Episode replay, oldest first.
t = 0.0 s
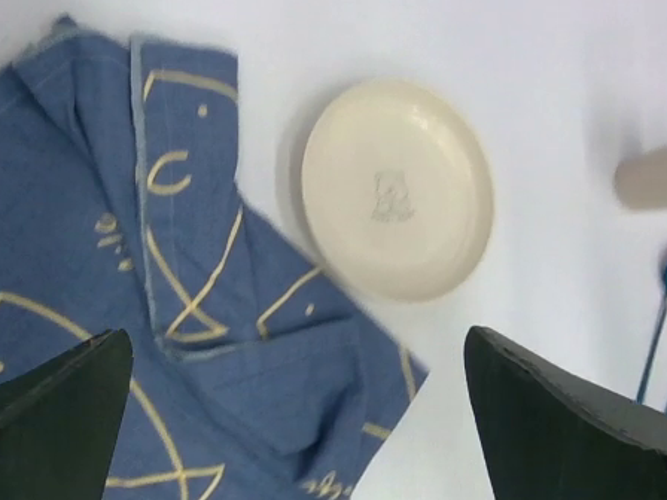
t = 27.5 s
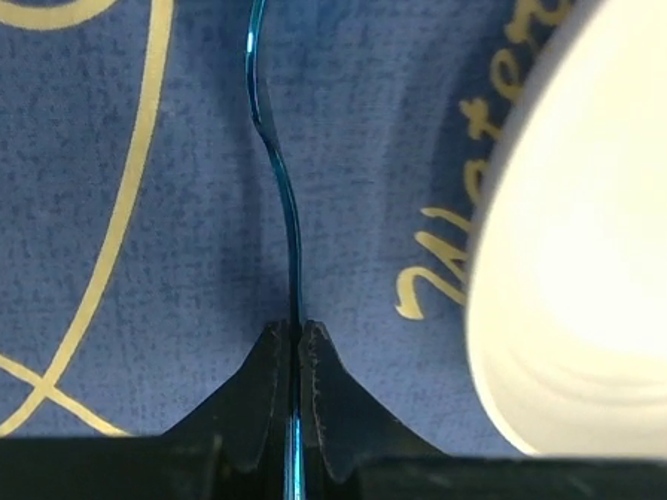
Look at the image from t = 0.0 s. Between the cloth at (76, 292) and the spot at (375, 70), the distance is 328 mm.
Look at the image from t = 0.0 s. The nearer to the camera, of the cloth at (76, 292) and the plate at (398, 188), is the cloth.
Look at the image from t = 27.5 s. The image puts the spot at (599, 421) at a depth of 188 mm.
